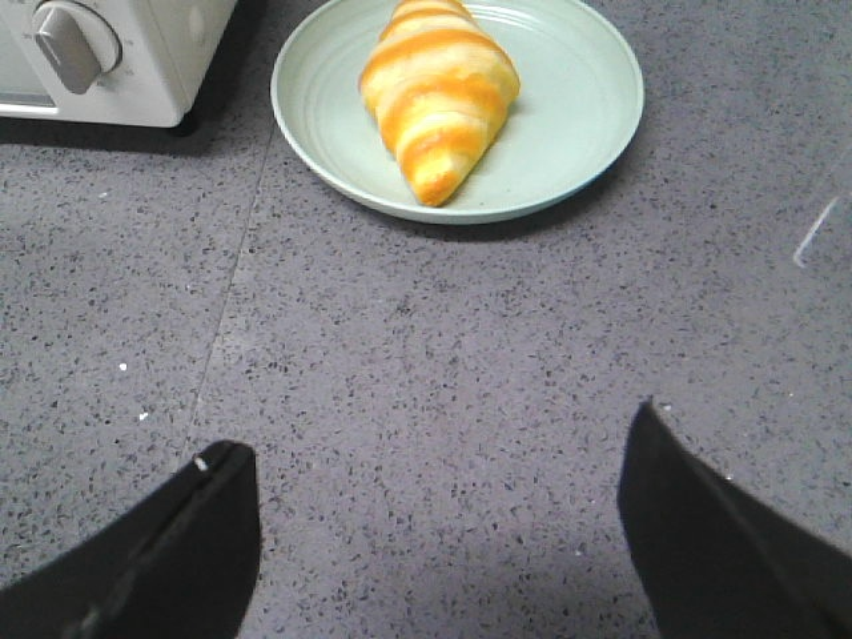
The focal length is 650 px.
In this picture, the plate near (575, 113) is left of the gripper or right?
right
What distance along the pointing axis separates the jaws from the plate near (575, 113)?
281 mm
Tell me whether the plate near (575, 113) is above or below the gripper axis in the wrist view, and how far.
up: 42 mm
